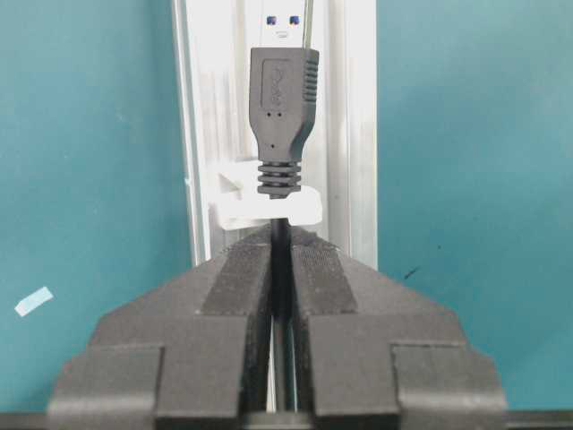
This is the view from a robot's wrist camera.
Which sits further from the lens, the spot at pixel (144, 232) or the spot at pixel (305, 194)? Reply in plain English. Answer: That's the spot at pixel (144, 232).
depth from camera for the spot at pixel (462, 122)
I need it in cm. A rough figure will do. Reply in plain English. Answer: Around 23 cm.
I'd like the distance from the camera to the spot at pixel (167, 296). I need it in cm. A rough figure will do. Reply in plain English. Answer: I'd say 9 cm.
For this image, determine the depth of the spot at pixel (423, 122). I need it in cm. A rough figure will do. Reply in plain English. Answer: The camera is 22 cm from the spot at pixel (423, 122).
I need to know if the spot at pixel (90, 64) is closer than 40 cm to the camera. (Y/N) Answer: Y
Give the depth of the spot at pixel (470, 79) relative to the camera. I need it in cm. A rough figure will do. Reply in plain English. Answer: It's roughly 23 cm from the lens.
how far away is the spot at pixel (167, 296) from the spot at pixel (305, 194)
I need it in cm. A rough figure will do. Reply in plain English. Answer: Best guess: 7 cm.
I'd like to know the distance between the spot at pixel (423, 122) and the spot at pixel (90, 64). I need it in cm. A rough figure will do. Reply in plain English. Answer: roughly 12 cm
